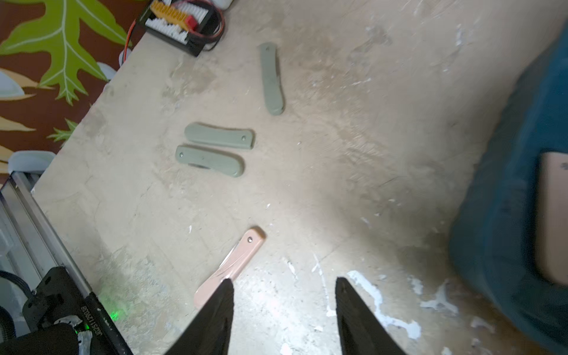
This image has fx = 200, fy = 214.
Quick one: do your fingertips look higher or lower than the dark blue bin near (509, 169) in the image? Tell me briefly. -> In the image, the fingertips appear lower than the dark blue bin near (509, 169).
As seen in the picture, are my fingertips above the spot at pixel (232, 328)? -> Yes.
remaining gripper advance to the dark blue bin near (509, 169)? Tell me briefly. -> Around 5.8 centimetres forward.
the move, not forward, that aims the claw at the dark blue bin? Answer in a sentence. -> You'd go 14.9 centimetres to the right and 3.3 centimetres up.
